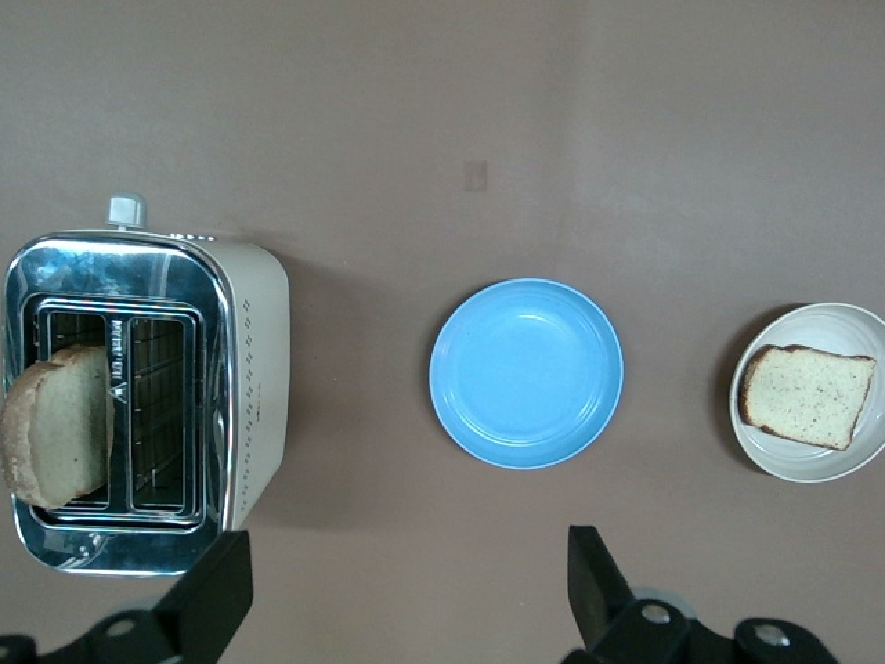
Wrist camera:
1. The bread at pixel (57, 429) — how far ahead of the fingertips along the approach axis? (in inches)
7.1 inches ahead.
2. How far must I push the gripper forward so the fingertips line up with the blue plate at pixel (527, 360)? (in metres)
I'd say 0.394 metres.
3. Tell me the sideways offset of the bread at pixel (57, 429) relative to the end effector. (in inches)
9.6 inches to the left or so.
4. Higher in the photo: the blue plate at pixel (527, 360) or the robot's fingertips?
The blue plate at pixel (527, 360) is higher in the photo.
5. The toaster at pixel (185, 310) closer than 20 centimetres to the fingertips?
No.
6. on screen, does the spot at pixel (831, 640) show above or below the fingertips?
In the 2D image, the spot at pixel (831, 640) is below the fingertips.
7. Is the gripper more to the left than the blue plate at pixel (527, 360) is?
Yes.
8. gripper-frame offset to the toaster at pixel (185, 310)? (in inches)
The gripper should go 6.5 inches to the left, 2.5 inches up and 7.8 inches forward.
